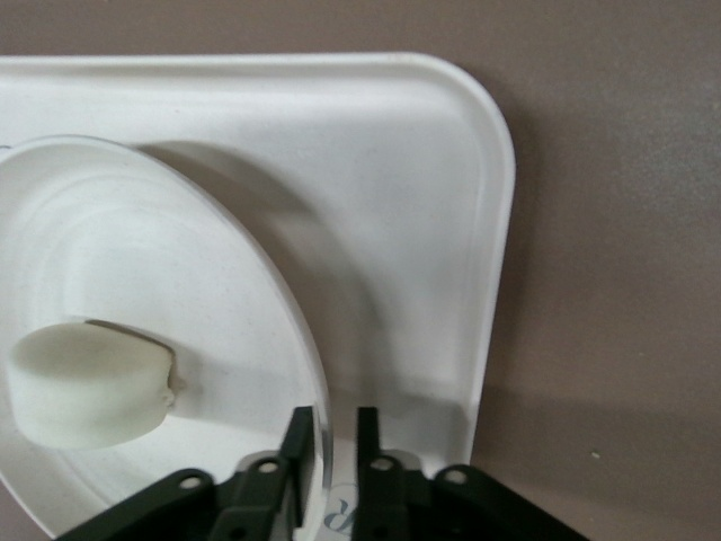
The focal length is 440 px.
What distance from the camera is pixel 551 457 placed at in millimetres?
147

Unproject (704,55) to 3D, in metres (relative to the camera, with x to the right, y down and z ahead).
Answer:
(0.086, -0.055, 0.109)

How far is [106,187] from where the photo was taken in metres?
0.173

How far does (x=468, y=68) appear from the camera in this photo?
0.423 ft

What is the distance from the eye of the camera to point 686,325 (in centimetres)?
12.4

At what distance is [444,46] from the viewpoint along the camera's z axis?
0.130m

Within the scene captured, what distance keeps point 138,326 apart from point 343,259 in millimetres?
106

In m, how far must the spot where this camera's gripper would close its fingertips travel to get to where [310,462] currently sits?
0.019

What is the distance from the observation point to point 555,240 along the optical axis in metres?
0.131

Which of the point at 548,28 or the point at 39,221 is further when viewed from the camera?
the point at 39,221

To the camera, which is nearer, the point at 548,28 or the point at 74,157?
the point at 548,28

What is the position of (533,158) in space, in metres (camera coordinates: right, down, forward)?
(0.050, -0.034, 0.128)

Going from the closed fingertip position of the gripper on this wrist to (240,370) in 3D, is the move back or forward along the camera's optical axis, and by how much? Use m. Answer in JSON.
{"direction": "forward", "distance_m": 0.019}

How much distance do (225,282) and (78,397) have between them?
0.071 metres

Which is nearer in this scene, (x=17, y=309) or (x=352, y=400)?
(x=352, y=400)

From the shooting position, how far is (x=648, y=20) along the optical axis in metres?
0.111

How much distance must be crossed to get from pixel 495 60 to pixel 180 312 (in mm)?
152

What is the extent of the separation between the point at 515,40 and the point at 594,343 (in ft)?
0.305

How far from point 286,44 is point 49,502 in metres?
0.245

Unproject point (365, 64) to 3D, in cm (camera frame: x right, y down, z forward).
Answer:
(0.1, -6.4, 13.3)

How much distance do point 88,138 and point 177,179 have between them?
3.6 centimetres

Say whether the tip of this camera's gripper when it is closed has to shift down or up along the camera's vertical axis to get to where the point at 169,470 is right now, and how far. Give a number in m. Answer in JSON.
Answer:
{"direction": "down", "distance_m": 0.037}

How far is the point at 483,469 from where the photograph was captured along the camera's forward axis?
157 millimetres

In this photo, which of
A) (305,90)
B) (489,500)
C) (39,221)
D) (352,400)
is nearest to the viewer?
(489,500)

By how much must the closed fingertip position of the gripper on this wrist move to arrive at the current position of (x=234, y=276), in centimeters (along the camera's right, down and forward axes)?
(-3.9, -5.8, 0.6)

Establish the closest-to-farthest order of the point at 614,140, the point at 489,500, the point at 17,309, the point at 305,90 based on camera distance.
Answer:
the point at 489,500 < the point at 614,140 < the point at 305,90 < the point at 17,309

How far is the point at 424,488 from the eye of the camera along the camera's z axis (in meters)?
0.113
